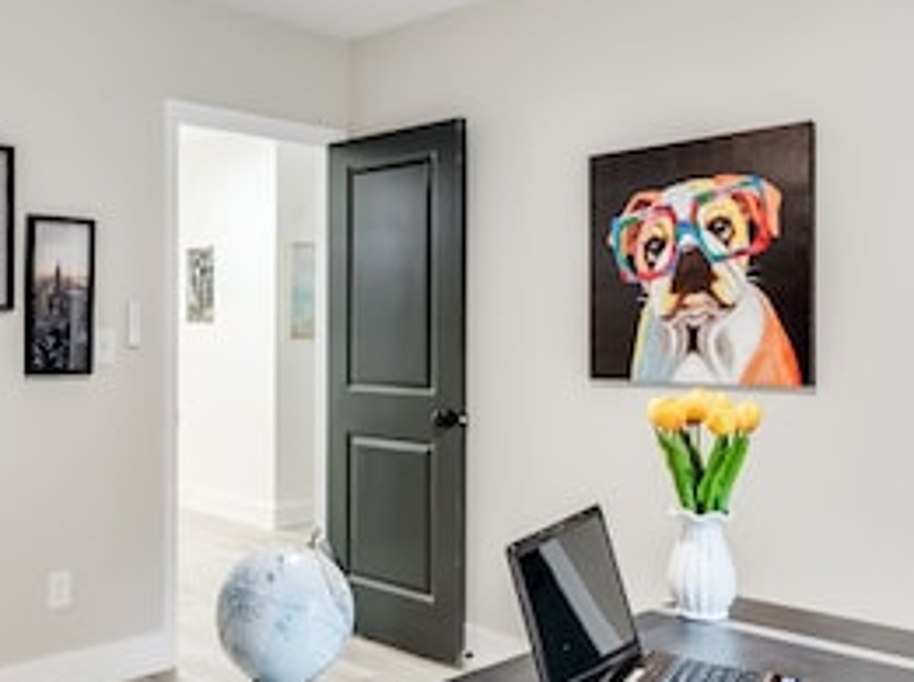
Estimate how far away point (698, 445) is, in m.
1.85
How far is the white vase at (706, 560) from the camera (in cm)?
189.7
